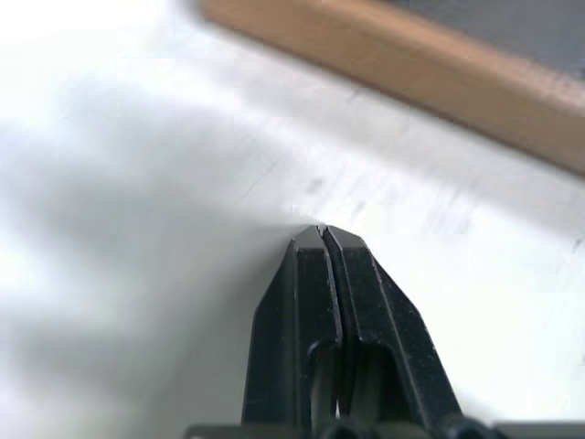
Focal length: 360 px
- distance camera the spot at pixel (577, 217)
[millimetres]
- 110 mm
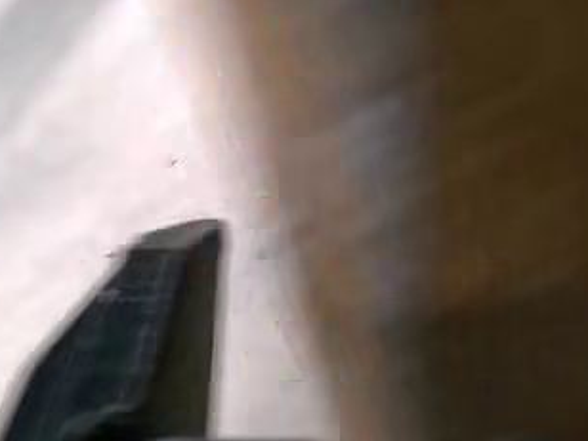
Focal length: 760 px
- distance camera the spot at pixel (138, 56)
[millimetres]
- 211 mm
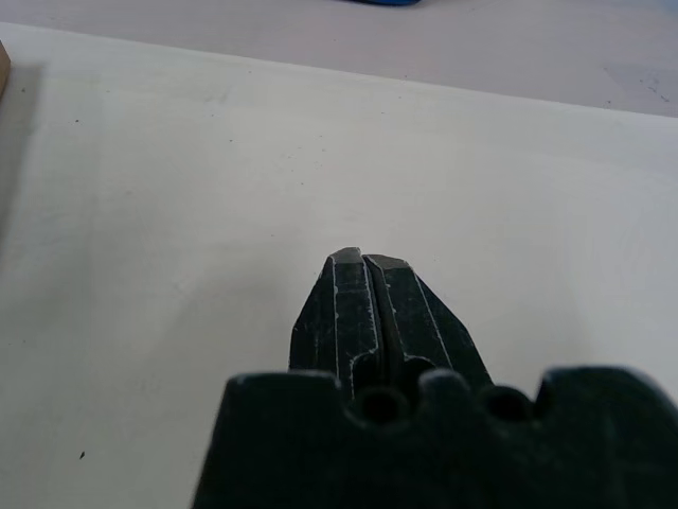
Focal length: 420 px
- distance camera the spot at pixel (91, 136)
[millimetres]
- 176 mm
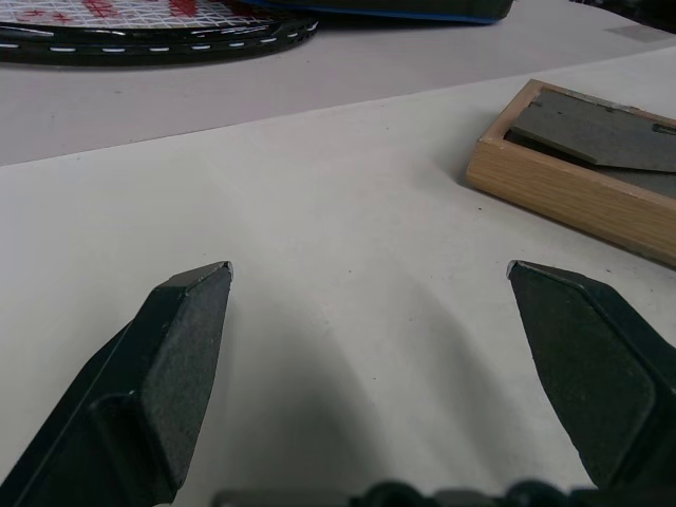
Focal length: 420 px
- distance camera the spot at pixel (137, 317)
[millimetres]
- 71 mm
